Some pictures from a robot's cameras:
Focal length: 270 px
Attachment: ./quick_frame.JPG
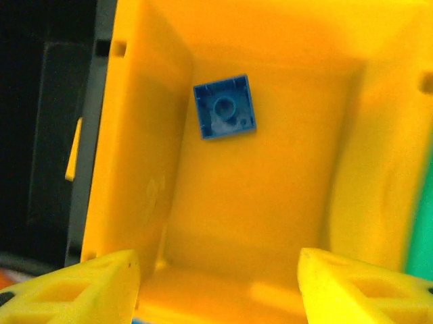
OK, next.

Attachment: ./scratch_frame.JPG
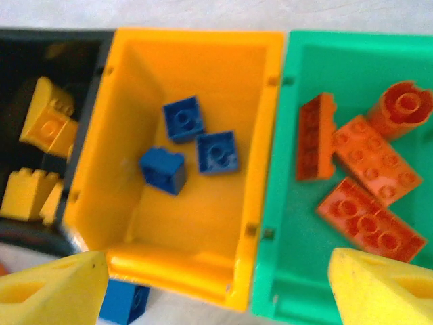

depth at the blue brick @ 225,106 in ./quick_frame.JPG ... 15.3 centimeters.
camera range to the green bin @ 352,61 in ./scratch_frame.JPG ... 16.3 centimeters.
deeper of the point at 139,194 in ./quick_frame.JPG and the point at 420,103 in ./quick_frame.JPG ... The point at 139,194 in ./quick_frame.JPG.
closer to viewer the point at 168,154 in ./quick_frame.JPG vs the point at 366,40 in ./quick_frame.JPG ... The point at 366,40 in ./quick_frame.JPG.
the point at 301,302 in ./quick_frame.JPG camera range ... 16.4 centimeters.
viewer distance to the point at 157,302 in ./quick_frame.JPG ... 14.6 centimeters.
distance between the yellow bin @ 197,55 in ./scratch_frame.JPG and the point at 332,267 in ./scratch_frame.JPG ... 15.9 centimeters.
